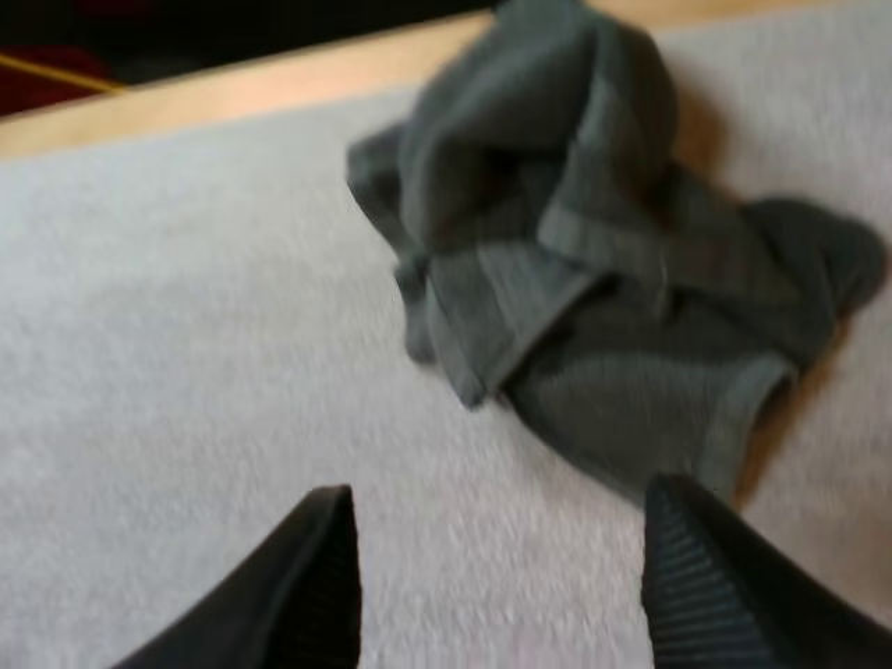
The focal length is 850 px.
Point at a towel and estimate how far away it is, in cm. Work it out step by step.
Location: (580, 282)
Edges: (467, 404), (679, 164)
Apparent size = √((679 − 467)² + (404 − 164)²) = 320 px
Real size ≈ 15.3 cm
Depth = focal length × real size ÷ apparent size = 850 × 15.3 ÷ 320 = 40.6 cm
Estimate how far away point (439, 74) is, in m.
0.54
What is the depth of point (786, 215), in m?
0.39
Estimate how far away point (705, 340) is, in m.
0.35
